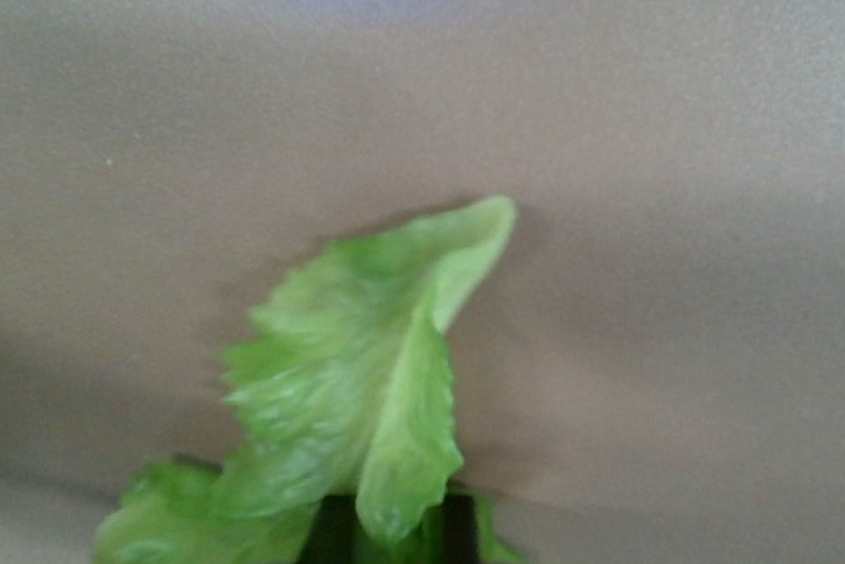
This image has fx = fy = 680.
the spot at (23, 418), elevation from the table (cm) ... 0
